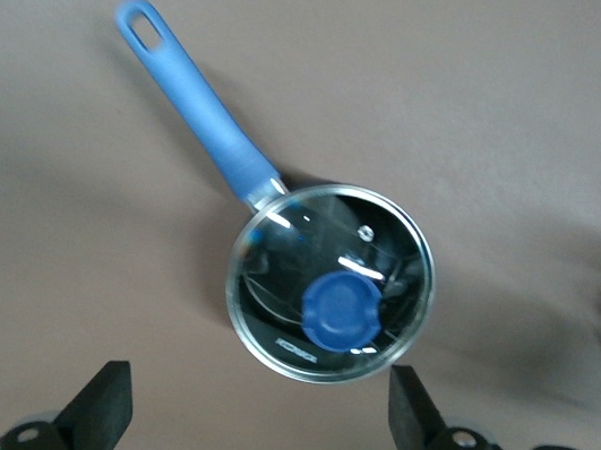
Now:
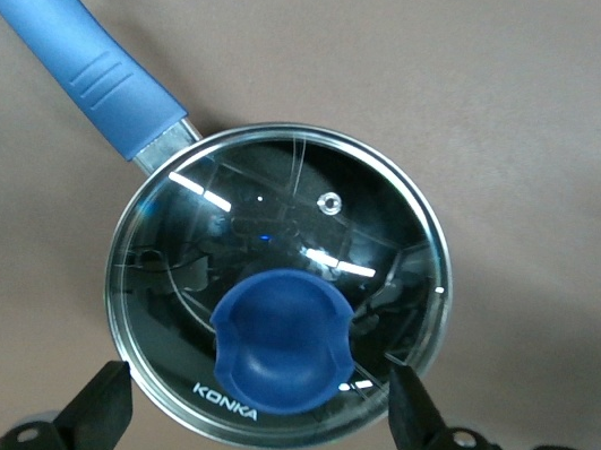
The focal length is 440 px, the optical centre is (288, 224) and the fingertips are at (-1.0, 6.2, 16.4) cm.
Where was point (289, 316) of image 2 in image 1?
[345, 297]
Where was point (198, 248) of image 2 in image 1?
[284, 259]
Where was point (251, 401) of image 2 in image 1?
[322, 344]
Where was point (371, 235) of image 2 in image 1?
[387, 252]
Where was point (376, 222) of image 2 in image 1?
[390, 243]
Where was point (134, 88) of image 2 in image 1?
[252, 160]
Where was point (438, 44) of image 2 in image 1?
[429, 123]
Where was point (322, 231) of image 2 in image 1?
[360, 249]
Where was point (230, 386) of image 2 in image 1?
[310, 335]
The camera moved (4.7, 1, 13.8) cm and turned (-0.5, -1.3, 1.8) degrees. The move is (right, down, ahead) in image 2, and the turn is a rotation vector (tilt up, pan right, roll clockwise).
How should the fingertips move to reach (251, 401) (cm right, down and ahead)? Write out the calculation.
In image 1: (322, 344)
Lens distortion: small
Corrected for the turn = (322, 344) rotated by (0.5, 1.3, -1.8) degrees = (336, 339)
Parallax in x = 336 − 251 = 85 px
Pixels from centre = 336 − 288 = 48 px
Depth = (focal length × move right − pixels from centre × move ahead) / parallax = (440 × 4.7 − 48 × 13.8) / 85 = (2068 − 662.4) / 85 = 1405.6 / 85 = 16.5 cm
Right of the camera = (x − centre x) × depth / focal length = (251 − 288) × 16.5 / 440 = -1.4 cm
Down from the camera = (y − centre y) × depth / focal length = (401 − 224) × 16.5 / 440 = 6.6 cm
Offset = (right, down, depth) − fingertips = (-1.4, 6.6, 16.5) − (-1.0, 6.2, 16.4) = (-0.4, 0.4, 0.1) cm
Is that point where the fingertips would close? yes
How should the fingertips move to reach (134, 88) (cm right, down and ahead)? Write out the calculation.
In image 1: (252, 160)
Lens distortion: small
Corrected for the turn = (252, 160) rotated by (0.5, 1.3, -1.8) degrees = (260, 157)
Parallax in x = 260 − 134 = 126 px
Pixels from centre = 260 − 288 = -28 px
Depth = (focal length × move right − pixels from centre × move ahead) / parallax = (440 × 4.7 − (-28) × 13.8) / 126 = (2068 − (-386.4)) / 126 = 2454.4 / 126 = 19.5 cm
Right of the camera = (x − centre x) × depth / focal length = (134 − 288) × 19.5 / 440 = -6.8 cm
Down from the camera = (y − centre y) × depth / focal length = (88 − 224) × 19.5 / 440 = -6.0 cm
Offset = (right, down, depth) − fingertips = (-6.8, -6.0, 19.5) − (-1.0, 6.2, 16.4) = (-5.8, -12.2, 3.1) cm
Is that point where the fingertips would close? no
